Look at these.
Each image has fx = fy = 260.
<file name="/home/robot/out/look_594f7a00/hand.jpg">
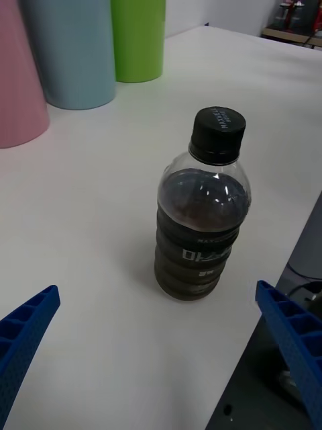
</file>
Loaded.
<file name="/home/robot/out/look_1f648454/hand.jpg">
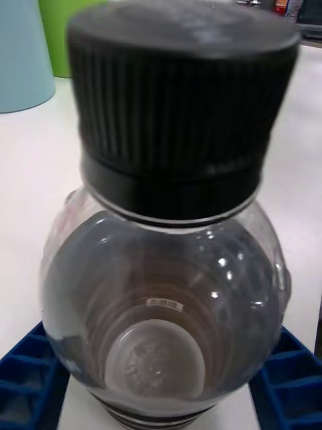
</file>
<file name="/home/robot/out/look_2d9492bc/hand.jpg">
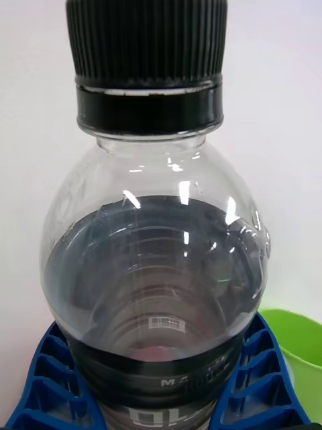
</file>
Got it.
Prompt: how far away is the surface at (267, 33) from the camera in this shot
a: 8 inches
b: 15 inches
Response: b: 15 inches

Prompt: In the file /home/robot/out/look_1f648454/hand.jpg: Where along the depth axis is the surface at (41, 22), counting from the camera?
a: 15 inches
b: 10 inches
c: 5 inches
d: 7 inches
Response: a: 15 inches

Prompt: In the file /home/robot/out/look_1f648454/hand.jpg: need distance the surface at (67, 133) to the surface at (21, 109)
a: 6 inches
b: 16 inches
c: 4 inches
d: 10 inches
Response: c: 4 inches

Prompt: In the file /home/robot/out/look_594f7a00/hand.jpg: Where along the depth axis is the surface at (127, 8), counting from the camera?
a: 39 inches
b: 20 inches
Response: b: 20 inches

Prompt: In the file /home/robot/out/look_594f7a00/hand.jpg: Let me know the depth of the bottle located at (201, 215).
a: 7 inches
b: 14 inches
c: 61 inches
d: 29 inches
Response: a: 7 inches

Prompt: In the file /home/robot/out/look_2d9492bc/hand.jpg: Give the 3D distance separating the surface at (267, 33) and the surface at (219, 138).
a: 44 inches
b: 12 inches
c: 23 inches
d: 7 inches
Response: d: 7 inches

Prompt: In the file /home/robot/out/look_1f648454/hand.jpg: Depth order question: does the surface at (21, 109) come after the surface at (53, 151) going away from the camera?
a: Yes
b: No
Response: a: Yes

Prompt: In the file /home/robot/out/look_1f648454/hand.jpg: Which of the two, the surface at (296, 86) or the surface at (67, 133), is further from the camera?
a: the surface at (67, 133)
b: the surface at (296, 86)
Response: b: the surface at (296, 86)

